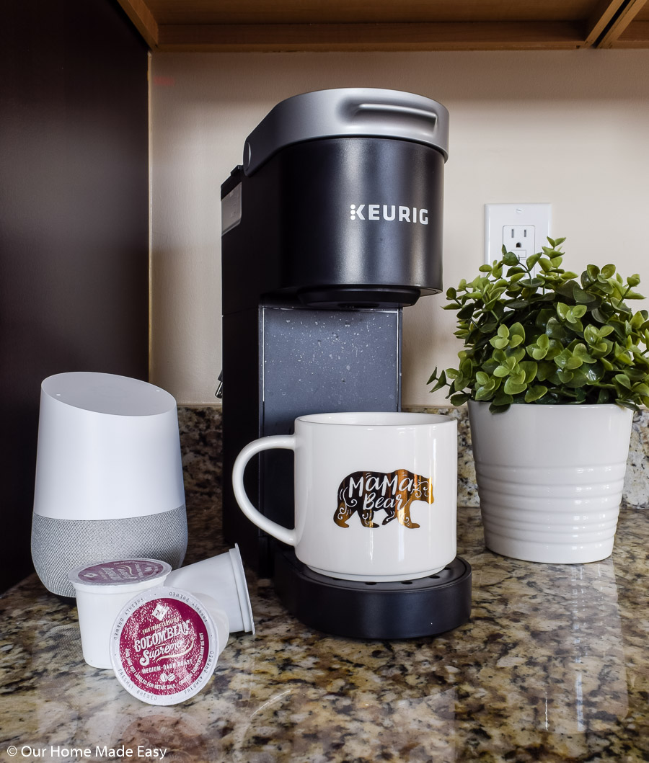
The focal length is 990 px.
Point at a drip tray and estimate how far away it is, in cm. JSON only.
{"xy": [375, 600], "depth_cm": 54.1}
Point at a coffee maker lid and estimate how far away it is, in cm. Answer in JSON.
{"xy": [347, 121], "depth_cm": 57.4}
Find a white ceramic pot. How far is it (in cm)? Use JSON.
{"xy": [549, 478], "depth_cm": 67.1}
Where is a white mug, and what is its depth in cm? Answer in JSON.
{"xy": [366, 493], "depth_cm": 54.9}
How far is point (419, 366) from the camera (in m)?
0.884
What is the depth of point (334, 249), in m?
0.580
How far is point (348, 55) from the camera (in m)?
0.869
